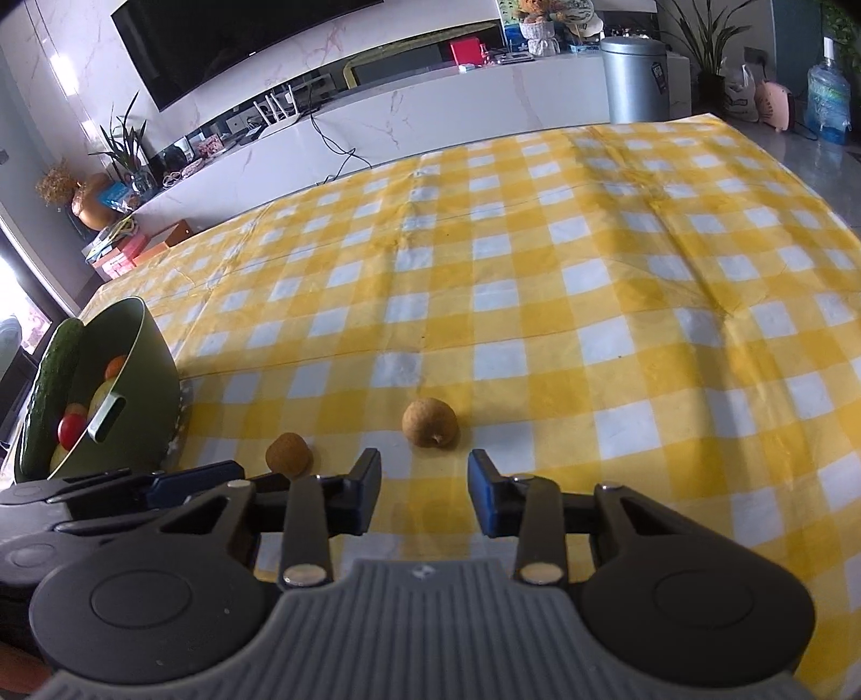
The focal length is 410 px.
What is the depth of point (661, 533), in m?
0.065
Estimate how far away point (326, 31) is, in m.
1.267
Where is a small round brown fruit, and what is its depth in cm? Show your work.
Pixel: (429, 424)
Opposite edges: (402, 422), (457, 422)
Size in pixels = 457 - 402 = 55 px
Real size ≈ 2.7 cm
Depth = focal length · real size / size in pixels = 410 · 2.7 / 55 = 20.1 cm
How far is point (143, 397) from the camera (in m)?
0.221
